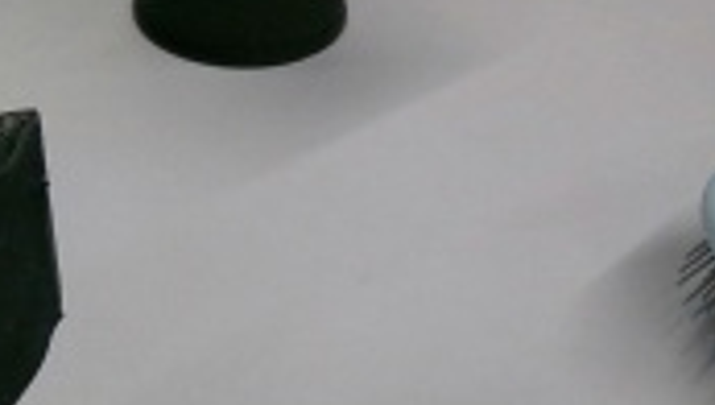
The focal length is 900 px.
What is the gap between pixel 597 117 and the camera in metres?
0.33

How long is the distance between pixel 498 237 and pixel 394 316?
47 millimetres

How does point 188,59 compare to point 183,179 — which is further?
point 188,59

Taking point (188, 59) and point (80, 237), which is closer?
point (80, 237)

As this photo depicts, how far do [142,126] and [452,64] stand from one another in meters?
0.12

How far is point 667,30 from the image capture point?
37.7 centimetres

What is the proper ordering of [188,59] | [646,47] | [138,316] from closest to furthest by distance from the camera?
1. [138,316]
2. [188,59]
3. [646,47]

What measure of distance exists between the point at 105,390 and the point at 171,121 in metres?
0.11

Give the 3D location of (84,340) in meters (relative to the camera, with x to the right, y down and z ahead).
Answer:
(-0.068, 0.034, 0.231)

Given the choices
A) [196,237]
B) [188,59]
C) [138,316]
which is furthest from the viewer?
[188,59]

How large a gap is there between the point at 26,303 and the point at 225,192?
19.0 centimetres

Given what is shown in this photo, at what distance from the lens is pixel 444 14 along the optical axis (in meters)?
0.37

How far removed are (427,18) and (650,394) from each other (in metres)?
0.19

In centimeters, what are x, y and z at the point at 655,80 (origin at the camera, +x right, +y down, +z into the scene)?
(11.8, -4.8, 34.8)

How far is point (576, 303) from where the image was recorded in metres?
0.26

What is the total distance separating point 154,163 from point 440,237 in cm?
9.2

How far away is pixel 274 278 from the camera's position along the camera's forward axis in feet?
0.83

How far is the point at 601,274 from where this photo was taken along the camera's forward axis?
0.868 ft

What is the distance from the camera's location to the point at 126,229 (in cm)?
26.0

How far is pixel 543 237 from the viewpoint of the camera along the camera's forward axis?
0.27 metres

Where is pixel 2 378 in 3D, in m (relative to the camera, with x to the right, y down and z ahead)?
(-0.032, 0.016, 0.083)

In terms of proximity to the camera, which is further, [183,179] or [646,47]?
[646,47]

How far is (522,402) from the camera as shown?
8.97 inches
